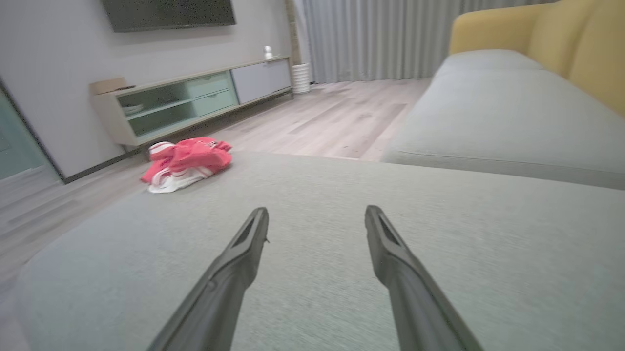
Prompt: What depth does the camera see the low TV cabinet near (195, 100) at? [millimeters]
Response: Roughly 2010 mm.

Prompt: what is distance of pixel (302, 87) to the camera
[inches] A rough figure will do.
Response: 131 in, roughly.

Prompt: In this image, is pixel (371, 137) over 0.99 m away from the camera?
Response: yes

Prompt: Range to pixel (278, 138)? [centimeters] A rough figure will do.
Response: Approximately 185 cm.

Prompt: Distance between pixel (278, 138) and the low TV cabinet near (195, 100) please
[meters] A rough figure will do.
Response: Around 0.83 m.

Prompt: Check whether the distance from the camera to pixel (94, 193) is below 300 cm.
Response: yes

